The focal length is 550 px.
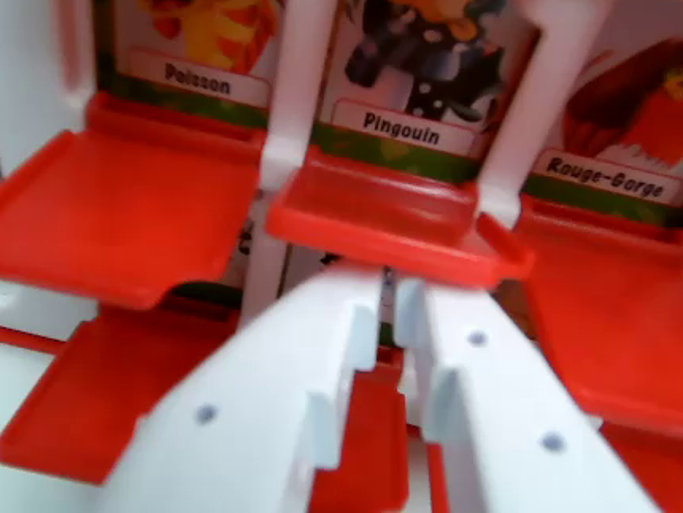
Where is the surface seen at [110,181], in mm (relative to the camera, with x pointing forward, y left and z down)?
(67, 29, -9)

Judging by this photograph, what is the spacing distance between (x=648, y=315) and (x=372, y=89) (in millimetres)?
46

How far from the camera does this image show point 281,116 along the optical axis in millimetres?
74

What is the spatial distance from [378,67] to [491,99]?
0.016m

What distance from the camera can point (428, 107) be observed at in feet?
0.252

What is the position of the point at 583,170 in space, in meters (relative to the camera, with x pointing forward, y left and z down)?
(0.081, -0.035, -0.013)

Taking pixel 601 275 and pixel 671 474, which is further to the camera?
pixel 671 474

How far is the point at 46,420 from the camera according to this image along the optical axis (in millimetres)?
82

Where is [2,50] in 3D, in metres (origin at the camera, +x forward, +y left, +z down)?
(0.070, 0.045, -0.027)

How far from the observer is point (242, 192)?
2.81 inches

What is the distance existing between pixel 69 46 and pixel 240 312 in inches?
2.13

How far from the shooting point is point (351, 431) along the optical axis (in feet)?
0.303

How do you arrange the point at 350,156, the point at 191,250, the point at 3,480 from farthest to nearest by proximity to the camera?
1. the point at 3,480
2. the point at 350,156
3. the point at 191,250

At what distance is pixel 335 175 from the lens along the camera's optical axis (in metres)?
0.079

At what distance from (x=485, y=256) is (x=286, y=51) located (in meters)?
0.036

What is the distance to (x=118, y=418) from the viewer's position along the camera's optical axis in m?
0.085

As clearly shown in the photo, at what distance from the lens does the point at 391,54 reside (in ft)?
0.238

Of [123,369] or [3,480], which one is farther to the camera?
[3,480]

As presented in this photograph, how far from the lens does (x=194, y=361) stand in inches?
3.79

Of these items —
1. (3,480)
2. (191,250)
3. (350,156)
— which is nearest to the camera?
(191,250)

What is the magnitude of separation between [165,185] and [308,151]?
2.1 centimetres

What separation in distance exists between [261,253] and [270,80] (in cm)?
3.0
